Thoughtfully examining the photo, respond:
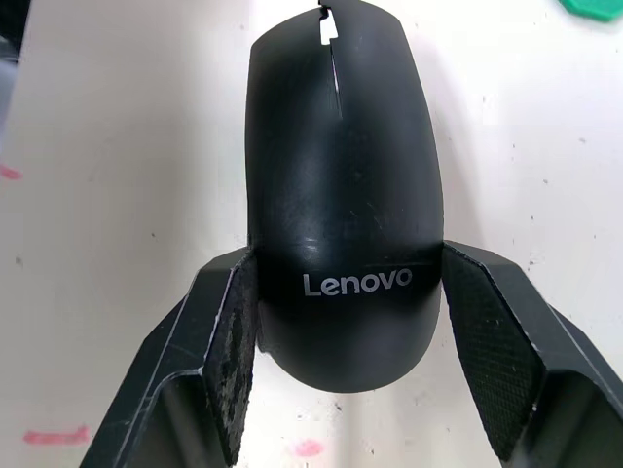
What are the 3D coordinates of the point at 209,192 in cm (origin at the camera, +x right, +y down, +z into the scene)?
(-3.8, -1.5, 14.8)

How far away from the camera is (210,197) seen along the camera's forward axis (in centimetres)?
14.7

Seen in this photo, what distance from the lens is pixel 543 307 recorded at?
0.205 feet

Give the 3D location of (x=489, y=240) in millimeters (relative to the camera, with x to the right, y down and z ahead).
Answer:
(73, 4, 151)

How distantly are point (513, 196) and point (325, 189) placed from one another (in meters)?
0.10

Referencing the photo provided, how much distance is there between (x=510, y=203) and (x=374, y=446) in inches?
4.30

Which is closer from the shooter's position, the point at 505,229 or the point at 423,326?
the point at 423,326

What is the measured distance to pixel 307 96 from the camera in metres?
0.10

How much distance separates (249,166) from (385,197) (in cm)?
4.0

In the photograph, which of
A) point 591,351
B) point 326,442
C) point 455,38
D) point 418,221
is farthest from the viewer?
point 455,38

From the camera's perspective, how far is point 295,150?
3.75 inches

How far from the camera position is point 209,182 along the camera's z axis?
0.15 metres

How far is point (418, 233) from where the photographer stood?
0.303 feet

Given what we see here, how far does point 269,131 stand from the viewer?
0.10 meters

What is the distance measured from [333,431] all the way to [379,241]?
0.08m

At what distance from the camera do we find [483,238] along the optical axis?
151 millimetres

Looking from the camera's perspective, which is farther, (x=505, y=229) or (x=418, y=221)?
(x=505, y=229)
